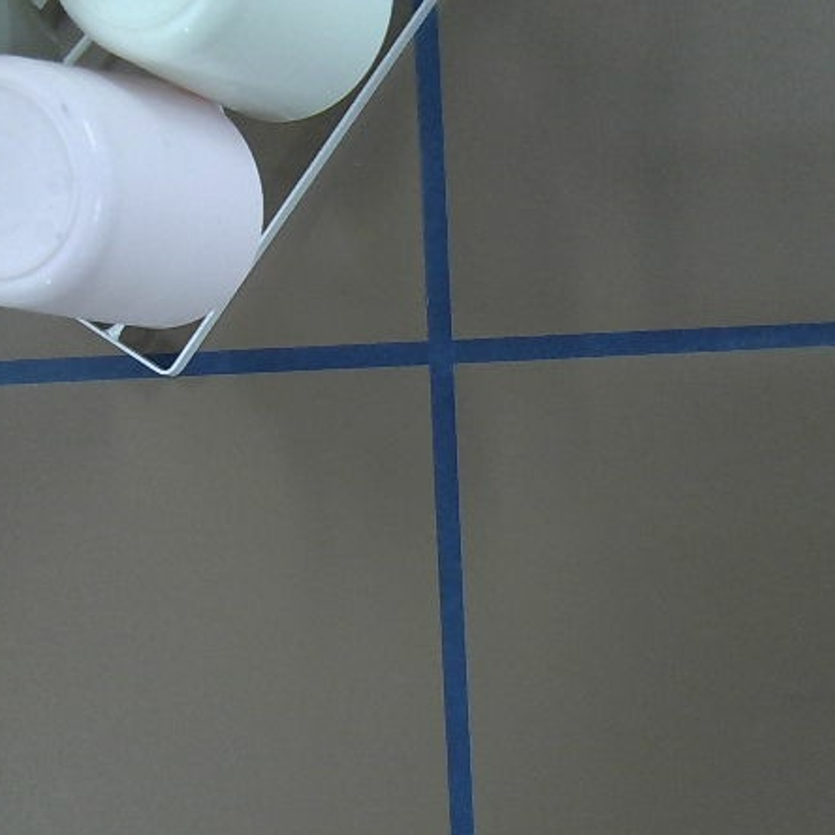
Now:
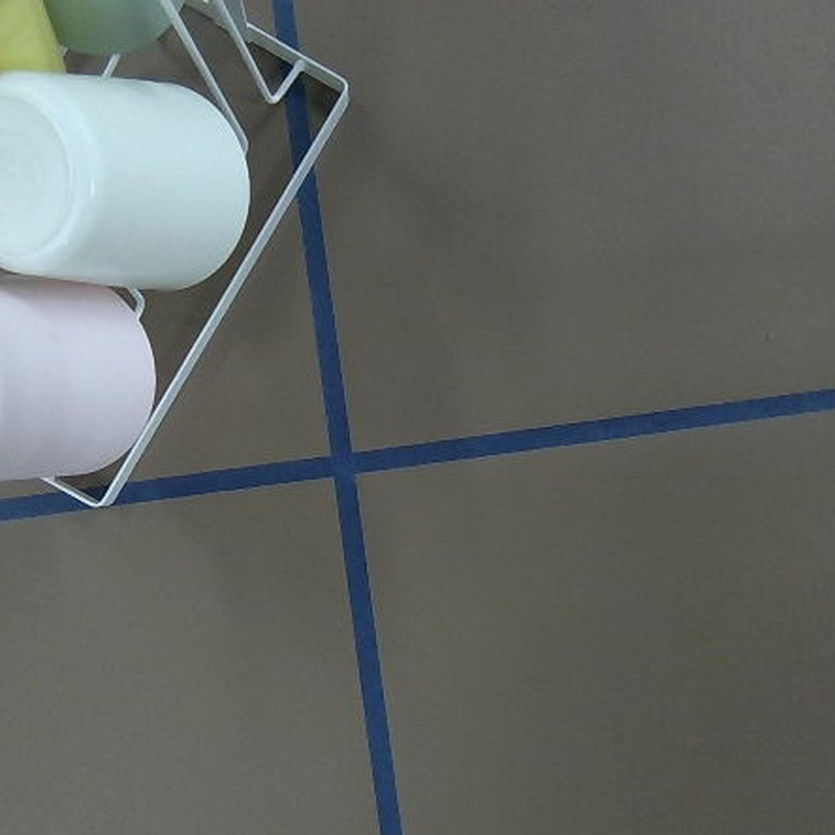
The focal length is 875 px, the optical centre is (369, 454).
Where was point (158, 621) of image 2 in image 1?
[222, 508]
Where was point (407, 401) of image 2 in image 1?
[518, 287]
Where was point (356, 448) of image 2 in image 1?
[456, 335]
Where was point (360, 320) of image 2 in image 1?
[474, 190]
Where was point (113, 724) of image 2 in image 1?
[165, 615]
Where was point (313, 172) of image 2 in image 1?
[435, 12]
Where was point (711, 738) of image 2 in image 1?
[813, 683]
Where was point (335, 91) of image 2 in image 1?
out of view
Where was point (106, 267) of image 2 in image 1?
[227, 69]
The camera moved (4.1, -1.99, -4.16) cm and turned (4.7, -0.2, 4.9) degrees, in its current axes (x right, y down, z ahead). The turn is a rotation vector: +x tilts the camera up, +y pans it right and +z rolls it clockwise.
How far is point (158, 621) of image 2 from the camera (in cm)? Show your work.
In image 1: (222, 508)
Lens distortion: small
Without the rotation = (222, 508) rotated by (-4.7, 0.2, -4.9) degrees = (232, 593)
Shift in x = 232 - 158 = 74 px
Pixels from centre = 232 - 369 = -137 px
Depth = (focal length × move right - pixels from centre × move ahead) / shift = (875 × 4.1 - (-137) × (-4.16)) / 74 = (3587.5 - 569.92) / 74 = 3017.58 / 74 = 40.8 cm
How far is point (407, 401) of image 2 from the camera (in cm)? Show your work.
In image 1: (518, 287)
Lens distortion: small
Without the rotation = (518, 287) rotated by (-4.7, 0.2, -4.9) degrees = (508, 348)
Shift in x = 508 - 407 = 101 px
Pixels from centre = 508 - 369 = 139 px
Depth = (focal length × move right - pixels from centre × move ahead) / shift = (875 × 4.1 - 139 × (-4.16)) / 101 = (3587.5 - (-578.24)) / 101 = 4165.74 / 101 = 41.2 cm
